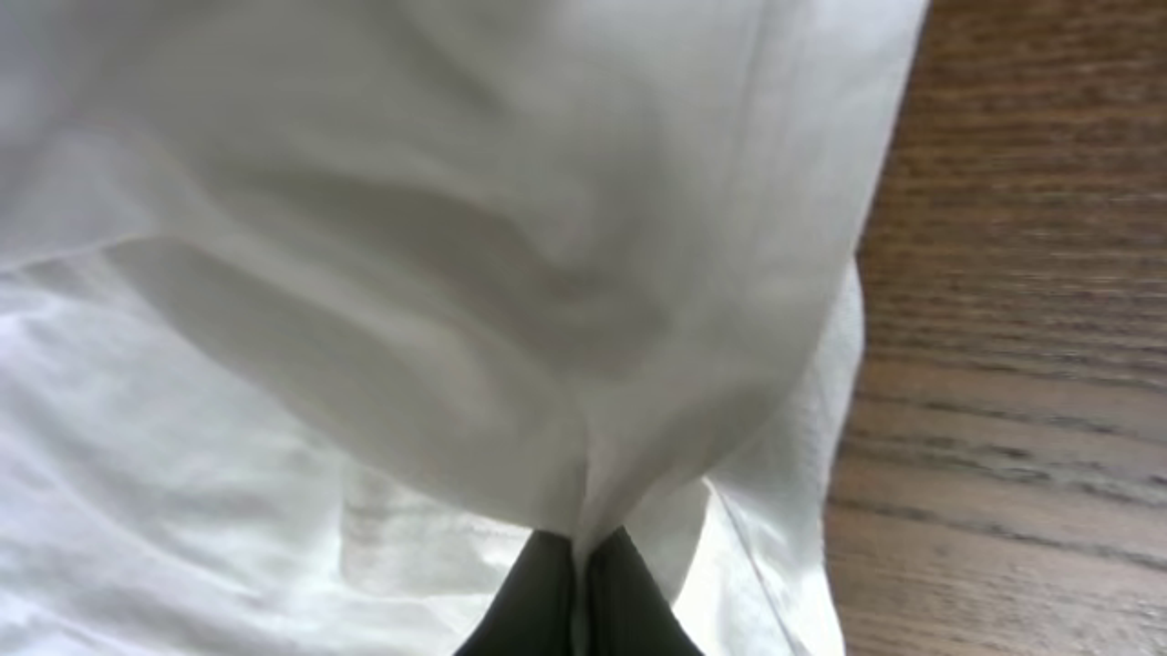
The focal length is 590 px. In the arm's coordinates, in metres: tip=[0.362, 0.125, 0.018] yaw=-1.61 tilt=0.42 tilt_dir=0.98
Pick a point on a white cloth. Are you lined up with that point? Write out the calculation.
White cloth: at (480, 215)
Going straight down, the gripper lands at: (618, 483)
Offset right in the image: about -0.029 m
Offset up in the image: about 0.050 m
Image right, in the arm's axes = (cos(yaw), sin(yaw)) = (cos(-1.61), sin(-1.61)) = (-0.039, -0.999)
Image up, in the arm's axes = (-sin(yaw), cos(yaw)) = (0.999, -0.039)
Move = offset right * image right + offset up * image up = -0.029 * (-0.039, -0.999) + 0.050 * (0.999, -0.039) = (0.051, 0.027) m
Target = tip + move = (0.362, 0.125) + (0.051, 0.027) = (0.413, 0.152) m
Length of the move = sqrt(0.051^2 + 0.027^2) = 0.058 m
Lined up (within 0.02 m)? 0.058 >= 0.02, so no
